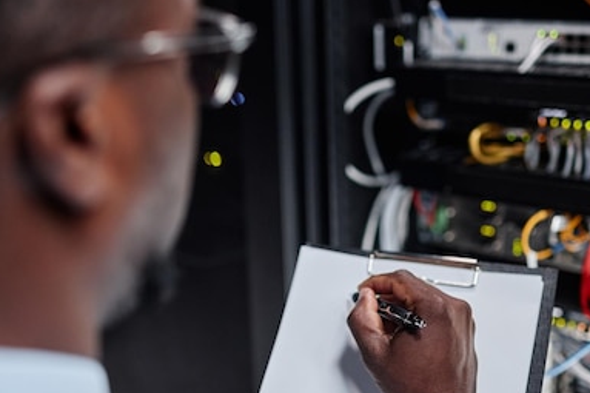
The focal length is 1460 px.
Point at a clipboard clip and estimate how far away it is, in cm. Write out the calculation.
Pixel: (435, 262)
Edge pixels: (368, 258), (478, 275)
Size in pixels = √((478 − 368)² + (275 − 258)²) = 111 px
Actual size ≈ 9.0 cm
Distance = focal length × actual size ÷ size in pixels = 1460 × 9.0 ÷ 111 = 118.4 cm
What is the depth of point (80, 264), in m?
0.84
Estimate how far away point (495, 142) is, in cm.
143.4
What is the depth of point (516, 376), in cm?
113.3
